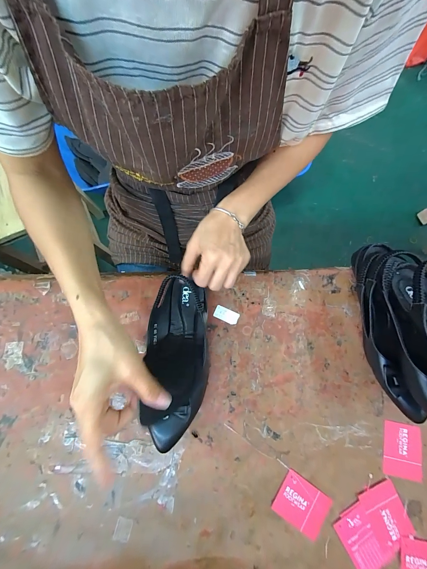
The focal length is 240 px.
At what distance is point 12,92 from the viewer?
8.01 inches

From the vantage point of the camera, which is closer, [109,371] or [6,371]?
[109,371]

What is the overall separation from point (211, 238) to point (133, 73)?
0.589 feet

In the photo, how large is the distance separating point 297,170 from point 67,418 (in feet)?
1.663

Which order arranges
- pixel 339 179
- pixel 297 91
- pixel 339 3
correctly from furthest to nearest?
1. pixel 339 179
2. pixel 297 91
3. pixel 339 3

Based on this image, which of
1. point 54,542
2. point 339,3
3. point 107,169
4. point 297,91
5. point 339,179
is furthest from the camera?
point 339,179

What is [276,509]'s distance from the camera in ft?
1.110

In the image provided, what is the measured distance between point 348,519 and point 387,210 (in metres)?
1.398

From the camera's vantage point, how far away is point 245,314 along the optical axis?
0.392 metres

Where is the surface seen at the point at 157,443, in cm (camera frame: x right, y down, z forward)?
(-7.5, 21.2, 32.9)

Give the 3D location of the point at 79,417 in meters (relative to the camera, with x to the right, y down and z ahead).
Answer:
(-0.119, 0.118, 0.220)

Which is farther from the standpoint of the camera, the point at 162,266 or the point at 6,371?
the point at 162,266

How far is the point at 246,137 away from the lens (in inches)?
10.00

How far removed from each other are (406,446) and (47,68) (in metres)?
0.612

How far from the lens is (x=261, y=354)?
38.1 cm

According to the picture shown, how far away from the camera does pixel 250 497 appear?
1.123 ft

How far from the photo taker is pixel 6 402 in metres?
0.367

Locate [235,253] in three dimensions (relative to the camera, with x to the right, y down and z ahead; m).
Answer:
(0.031, -0.044, 0.322)

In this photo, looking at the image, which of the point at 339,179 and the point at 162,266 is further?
the point at 339,179

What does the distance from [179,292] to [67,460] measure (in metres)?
0.282

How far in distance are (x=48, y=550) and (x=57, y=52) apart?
0.555 m

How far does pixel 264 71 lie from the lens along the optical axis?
0.194 m

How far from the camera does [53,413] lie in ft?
1.190
